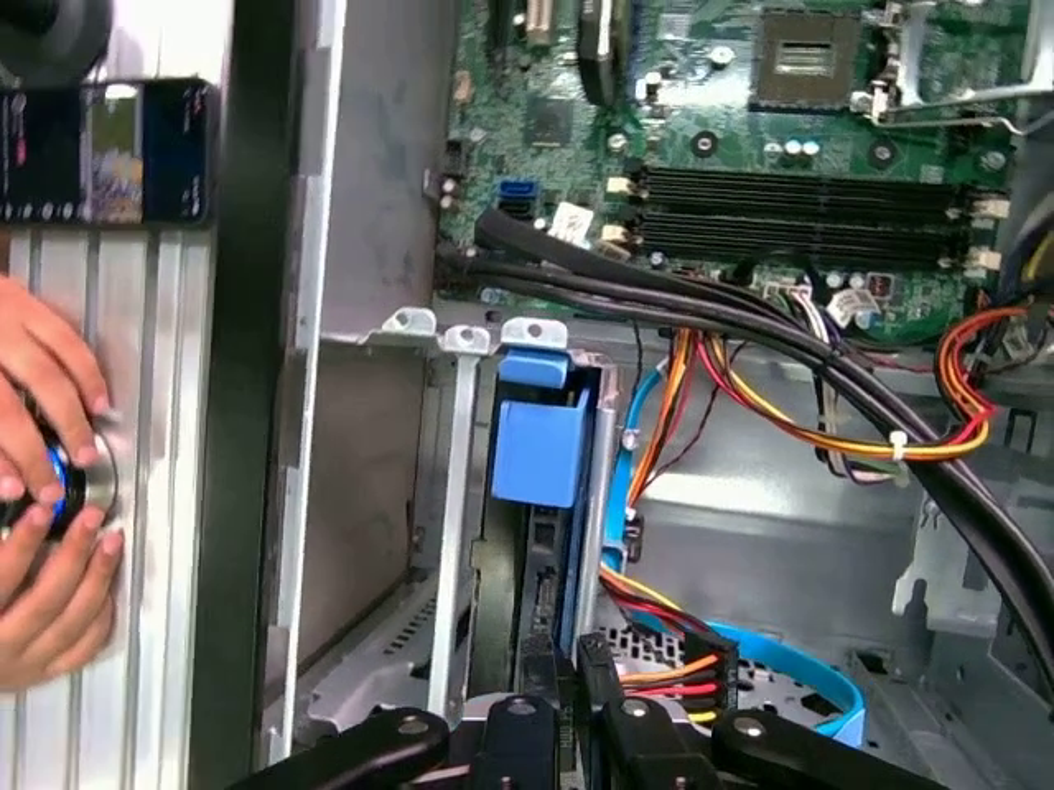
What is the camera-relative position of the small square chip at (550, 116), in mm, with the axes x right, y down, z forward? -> (11, -133, 302)
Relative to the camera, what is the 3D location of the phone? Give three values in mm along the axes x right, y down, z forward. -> (-230, -135, 353)
